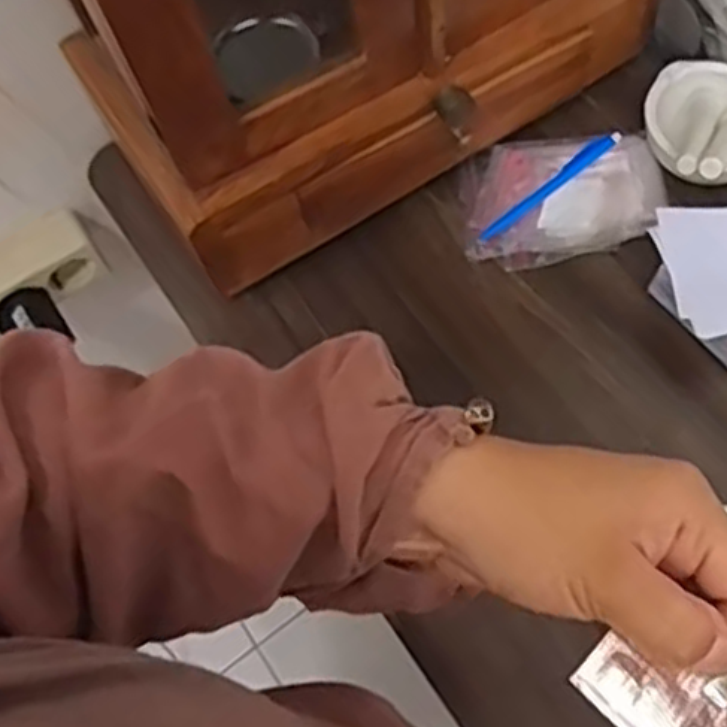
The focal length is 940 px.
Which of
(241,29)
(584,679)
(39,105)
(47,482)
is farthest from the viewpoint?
(39,105)

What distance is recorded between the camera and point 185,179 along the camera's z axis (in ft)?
1.895

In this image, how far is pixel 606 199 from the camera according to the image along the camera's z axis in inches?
25.90

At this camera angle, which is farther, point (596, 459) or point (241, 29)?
point (241, 29)

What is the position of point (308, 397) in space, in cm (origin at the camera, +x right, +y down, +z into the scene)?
(-1.7, 1.1, 31.8)

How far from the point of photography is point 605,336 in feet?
2.151

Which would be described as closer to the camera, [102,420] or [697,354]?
[102,420]

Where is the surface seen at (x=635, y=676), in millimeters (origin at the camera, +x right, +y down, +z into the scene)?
(81, 93, 280)

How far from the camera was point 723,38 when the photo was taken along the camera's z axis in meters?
0.653

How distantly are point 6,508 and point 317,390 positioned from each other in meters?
0.097

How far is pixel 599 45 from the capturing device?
0.653 meters

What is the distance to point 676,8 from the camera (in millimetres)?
669

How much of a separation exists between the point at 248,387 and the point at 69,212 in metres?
0.538

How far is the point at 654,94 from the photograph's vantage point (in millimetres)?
674

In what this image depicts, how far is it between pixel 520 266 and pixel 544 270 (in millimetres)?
18

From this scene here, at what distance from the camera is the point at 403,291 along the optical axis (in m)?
0.682

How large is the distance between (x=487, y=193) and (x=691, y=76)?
0.595 ft

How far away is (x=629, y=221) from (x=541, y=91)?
115 mm

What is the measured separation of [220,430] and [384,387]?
5.4 centimetres

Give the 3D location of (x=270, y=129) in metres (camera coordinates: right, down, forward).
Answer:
(-0.055, -0.142, 0.569)

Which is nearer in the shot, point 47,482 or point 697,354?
point 47,482

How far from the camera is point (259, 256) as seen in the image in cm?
64.6

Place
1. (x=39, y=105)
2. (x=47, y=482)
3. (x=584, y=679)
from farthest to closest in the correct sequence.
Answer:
(x=39, y=105) → (x=47, y=482) → (x=584, y=679)
